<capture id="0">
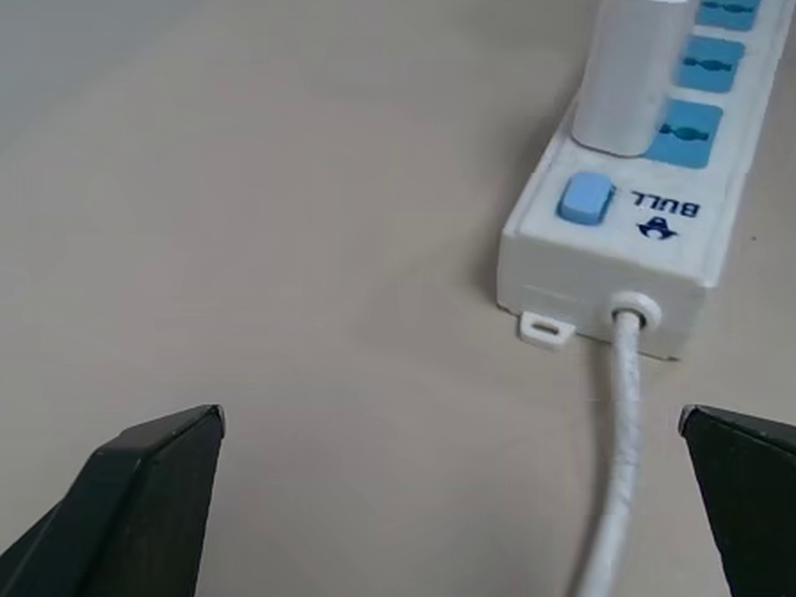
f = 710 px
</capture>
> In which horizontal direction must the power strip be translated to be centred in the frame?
left
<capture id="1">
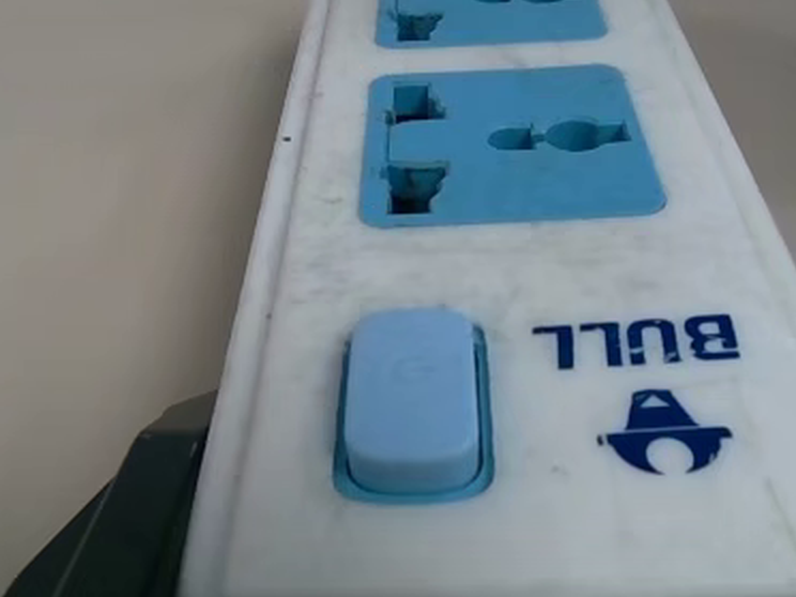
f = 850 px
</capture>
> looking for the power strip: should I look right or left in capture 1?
right
